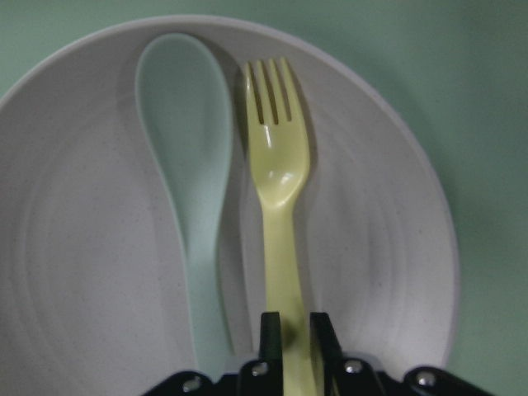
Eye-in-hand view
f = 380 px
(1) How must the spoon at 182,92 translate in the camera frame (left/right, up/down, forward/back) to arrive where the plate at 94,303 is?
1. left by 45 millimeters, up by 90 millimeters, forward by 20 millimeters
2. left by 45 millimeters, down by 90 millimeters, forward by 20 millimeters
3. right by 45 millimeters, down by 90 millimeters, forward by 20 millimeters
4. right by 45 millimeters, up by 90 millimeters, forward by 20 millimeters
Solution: 2. left by 45 millimeters, down by 90 millimeters, forward by 20 millimeters
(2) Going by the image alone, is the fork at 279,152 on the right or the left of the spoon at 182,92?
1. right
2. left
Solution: 1. right
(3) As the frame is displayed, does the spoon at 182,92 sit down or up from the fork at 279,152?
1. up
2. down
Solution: 1. up
